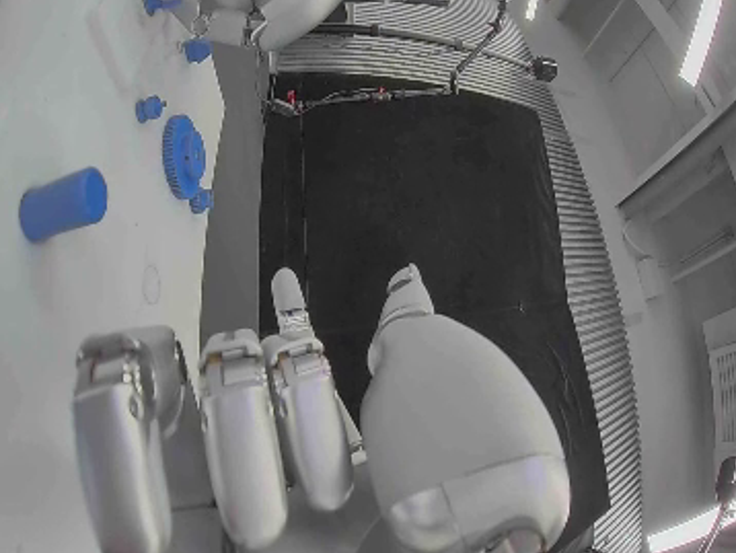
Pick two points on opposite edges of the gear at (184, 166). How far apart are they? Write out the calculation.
Real span ≈ 5.9 cm
Edges: (184, 116), (184, 198)
Apparent span = 198 − 116 = 82 px
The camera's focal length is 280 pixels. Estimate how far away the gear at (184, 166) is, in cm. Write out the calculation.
Depth = focal length × real span ÷ apparent span = 280 × 5.9 ÷ 82 = 20.1 cm
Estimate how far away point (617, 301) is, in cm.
125.2
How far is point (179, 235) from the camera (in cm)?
20.8
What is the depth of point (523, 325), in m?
1.06
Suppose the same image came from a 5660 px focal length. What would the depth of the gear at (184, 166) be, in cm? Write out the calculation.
Depth = focal length × real span ÷ apparent span = 5660 × 5.9 ÷ 82 = 407.2 cm
